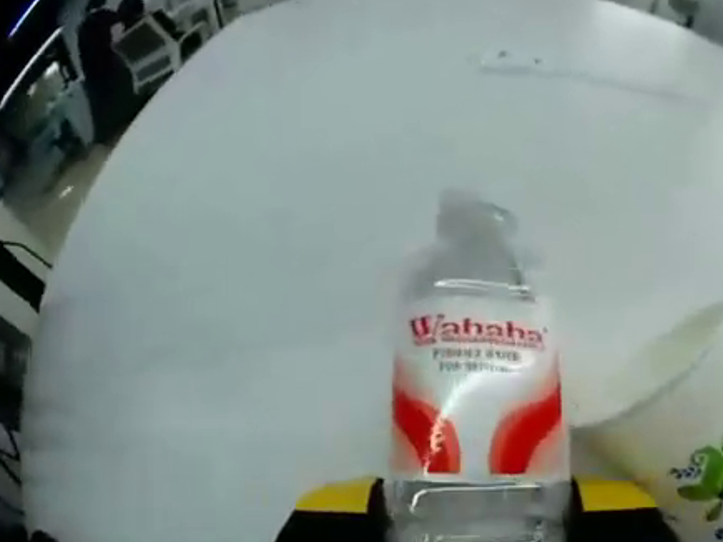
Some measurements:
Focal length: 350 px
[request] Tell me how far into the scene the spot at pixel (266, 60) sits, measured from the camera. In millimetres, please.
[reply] 391 millimeters
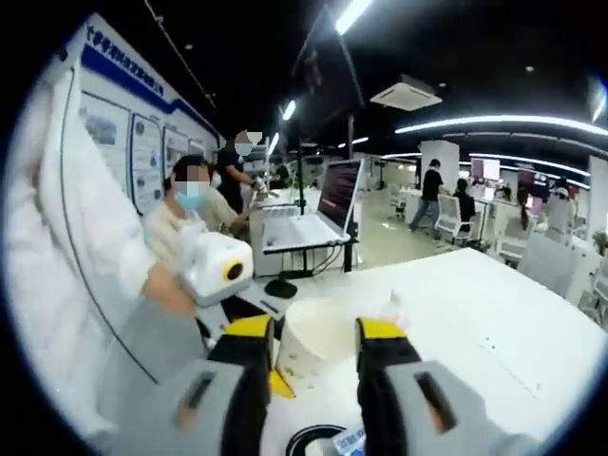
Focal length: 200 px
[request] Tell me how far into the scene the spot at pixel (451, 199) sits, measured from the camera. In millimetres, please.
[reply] 2240 millimeters
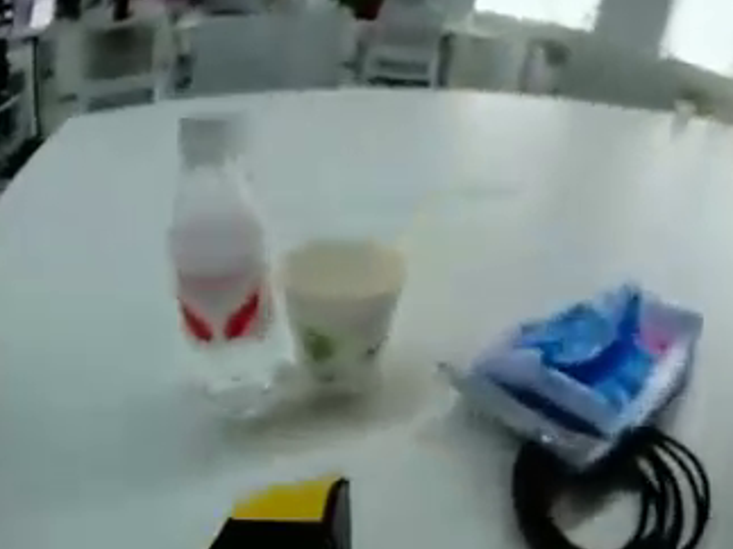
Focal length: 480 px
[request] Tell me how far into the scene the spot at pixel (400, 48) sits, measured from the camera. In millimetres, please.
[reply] 3045 millimeters
